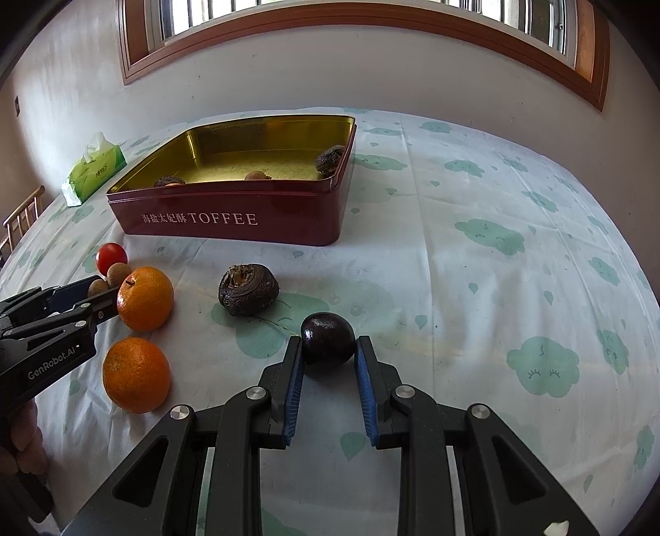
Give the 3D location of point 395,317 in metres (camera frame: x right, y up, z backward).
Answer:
(0.038, -0.022, -0.142)

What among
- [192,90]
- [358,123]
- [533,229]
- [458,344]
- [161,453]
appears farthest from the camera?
[192,90]

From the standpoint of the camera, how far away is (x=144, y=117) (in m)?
0.604

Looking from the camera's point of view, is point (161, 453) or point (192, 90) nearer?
point (161, 453)

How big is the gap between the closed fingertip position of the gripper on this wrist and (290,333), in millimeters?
25

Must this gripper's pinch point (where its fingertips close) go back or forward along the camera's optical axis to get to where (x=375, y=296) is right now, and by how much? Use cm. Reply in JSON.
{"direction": "forward", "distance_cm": 2.2}

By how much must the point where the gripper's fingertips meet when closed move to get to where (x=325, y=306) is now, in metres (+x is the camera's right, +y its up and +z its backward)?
(-0.003, 0.021, -0.019)

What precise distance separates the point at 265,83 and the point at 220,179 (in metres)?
0.483

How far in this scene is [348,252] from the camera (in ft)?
0.576

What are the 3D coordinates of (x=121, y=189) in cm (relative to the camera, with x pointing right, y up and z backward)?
(-22.2, 9.7, -19.2)

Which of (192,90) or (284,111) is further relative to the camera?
(192,90)

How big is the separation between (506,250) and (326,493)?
0.216m

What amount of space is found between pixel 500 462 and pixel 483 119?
0.708m

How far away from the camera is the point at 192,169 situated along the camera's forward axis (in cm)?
28.6

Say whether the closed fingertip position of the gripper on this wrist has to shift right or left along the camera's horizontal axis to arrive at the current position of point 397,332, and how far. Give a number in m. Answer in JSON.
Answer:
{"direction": "right", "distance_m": 0.037}

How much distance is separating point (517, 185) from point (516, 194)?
3.5 centimetres

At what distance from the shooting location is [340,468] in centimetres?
9.1

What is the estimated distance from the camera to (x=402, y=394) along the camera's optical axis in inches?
2.95

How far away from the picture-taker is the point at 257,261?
0.172 metres

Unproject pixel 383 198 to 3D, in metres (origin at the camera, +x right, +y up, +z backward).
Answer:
(0.049, 0.075, -0.221)

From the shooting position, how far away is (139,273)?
12.5 centimetres

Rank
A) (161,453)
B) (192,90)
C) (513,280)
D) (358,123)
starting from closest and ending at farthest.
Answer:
(161,453)
(513,280)
(358,123)
(192,90)

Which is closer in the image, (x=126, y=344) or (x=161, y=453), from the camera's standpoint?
(x=161, y=453)

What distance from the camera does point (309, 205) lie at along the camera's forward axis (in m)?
0.156

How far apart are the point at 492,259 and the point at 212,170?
319 mm

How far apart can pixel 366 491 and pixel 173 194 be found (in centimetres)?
22.2

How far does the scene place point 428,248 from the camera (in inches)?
6.99
